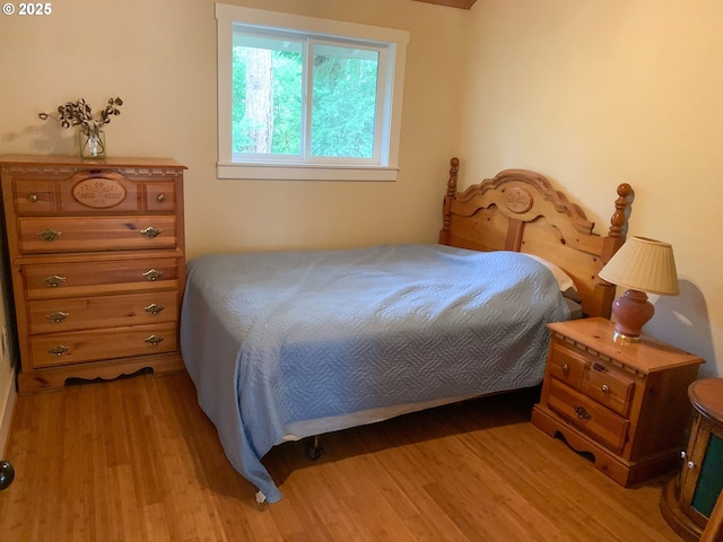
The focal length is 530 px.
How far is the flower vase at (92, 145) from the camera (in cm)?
281.8
